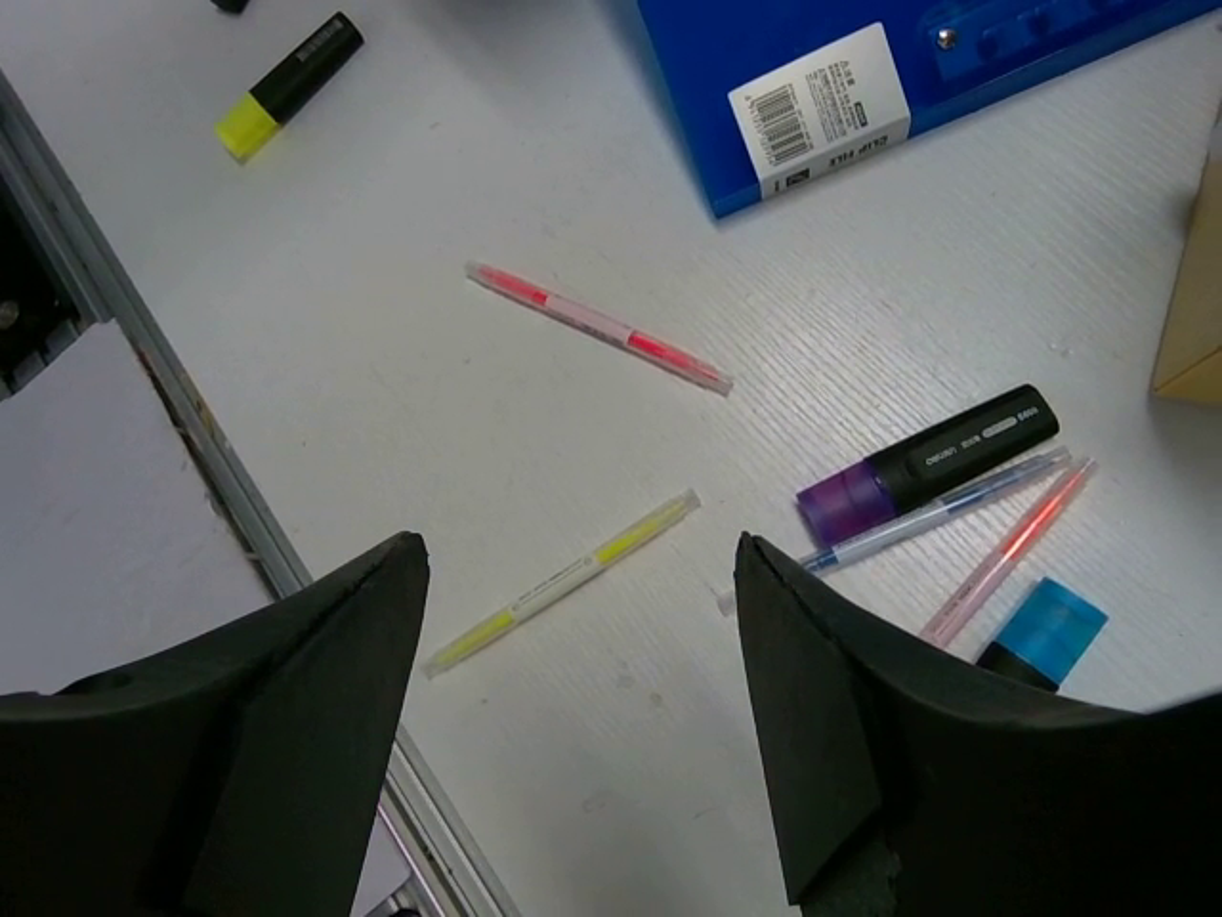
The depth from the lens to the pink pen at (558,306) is 0.373 m.
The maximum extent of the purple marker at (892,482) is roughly 0.105 m.
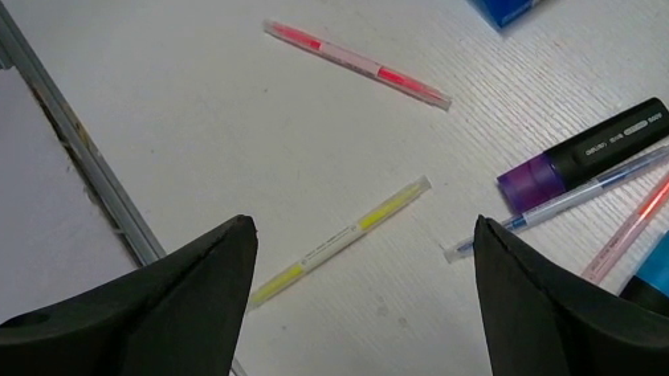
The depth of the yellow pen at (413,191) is 0.338 m.
